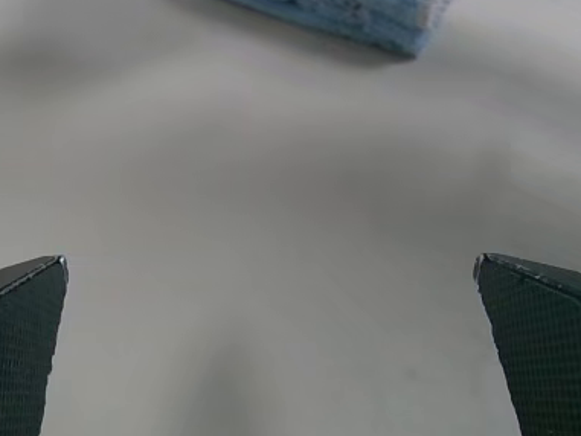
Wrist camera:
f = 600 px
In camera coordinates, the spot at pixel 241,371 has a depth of 16 cm.
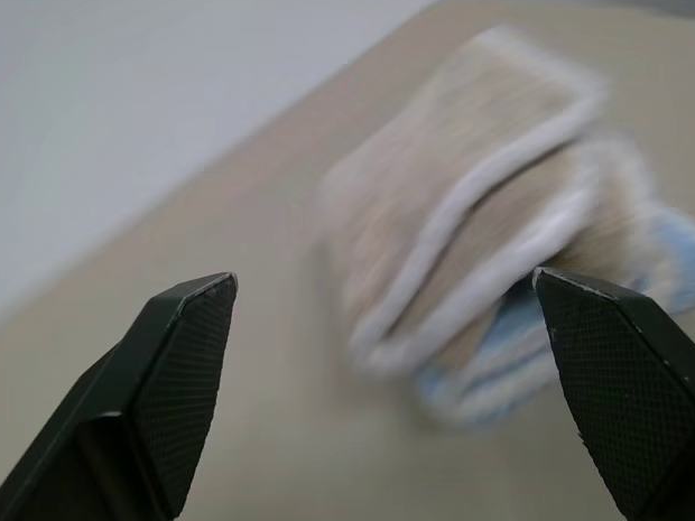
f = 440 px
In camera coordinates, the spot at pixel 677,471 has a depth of 6 cm.
